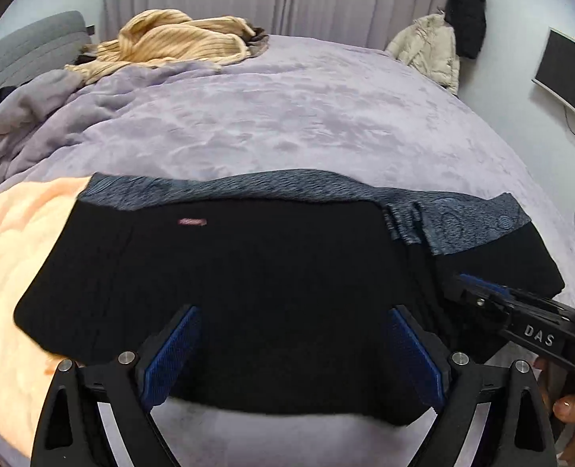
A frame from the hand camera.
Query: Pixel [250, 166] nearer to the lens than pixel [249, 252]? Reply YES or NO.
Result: NO
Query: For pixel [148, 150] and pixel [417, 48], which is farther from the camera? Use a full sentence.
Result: Of pixel [148, 150] and pixel [417, 48], the more remote from the camera is pixel [417, 48].
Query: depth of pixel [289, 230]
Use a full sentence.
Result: Looking through the camera, pixel [289, 230] is about 0.200 m away.
